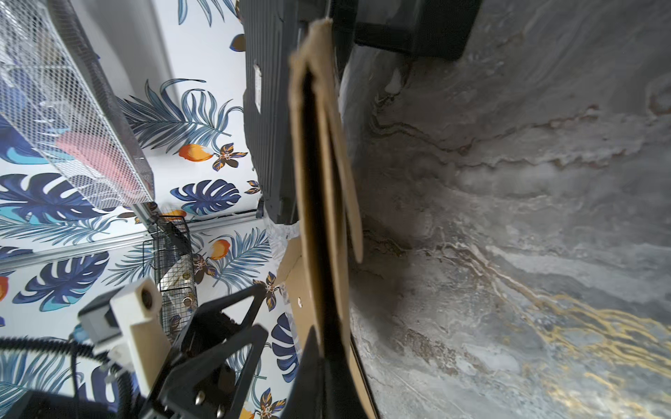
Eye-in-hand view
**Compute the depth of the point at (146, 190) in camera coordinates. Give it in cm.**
about 52.9 centimeters

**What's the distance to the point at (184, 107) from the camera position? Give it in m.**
about 0.558 meters

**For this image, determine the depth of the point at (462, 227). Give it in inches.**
about 6.9 inches

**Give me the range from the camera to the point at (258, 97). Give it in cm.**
about 39.8 centimeters

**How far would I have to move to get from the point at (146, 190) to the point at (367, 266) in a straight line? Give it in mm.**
about 522 millimeters

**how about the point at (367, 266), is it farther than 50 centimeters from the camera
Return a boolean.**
false

